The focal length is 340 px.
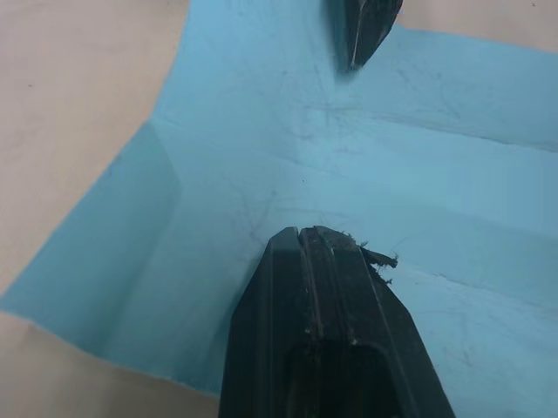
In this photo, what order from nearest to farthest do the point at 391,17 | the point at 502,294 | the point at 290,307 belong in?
the point at 290,307
the point at 502,294
the point at 391,17

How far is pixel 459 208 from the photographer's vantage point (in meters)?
0.103

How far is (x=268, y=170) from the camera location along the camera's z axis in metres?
0.107

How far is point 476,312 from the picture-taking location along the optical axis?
8.9cm

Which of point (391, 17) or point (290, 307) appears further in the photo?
point (391, 17)

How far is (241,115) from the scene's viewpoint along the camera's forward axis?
11.4cm

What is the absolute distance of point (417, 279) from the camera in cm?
9.3

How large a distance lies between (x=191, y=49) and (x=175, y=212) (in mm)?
63

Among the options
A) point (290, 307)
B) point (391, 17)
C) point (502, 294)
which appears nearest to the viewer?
point (290, 307)

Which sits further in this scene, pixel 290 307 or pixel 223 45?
pixel 223 45

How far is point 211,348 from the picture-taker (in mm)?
77

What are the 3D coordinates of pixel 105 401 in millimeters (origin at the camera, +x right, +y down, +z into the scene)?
(-36, 40, 70)

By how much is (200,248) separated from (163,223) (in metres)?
0.013

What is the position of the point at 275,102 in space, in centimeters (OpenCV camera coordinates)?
(-0.1, -3.6, 11.8)

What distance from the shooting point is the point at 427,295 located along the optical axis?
9.1 cm

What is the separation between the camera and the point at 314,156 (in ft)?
0.366

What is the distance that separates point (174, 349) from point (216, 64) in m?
0.092

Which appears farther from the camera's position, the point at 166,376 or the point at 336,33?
the point at 336,33

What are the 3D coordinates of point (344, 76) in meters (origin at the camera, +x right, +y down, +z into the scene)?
(0.024, -0.048, 0.125)

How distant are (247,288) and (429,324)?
0.050 m

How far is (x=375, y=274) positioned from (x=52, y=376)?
73mm

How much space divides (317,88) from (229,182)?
4.9 cm

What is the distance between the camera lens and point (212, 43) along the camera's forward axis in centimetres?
12.2
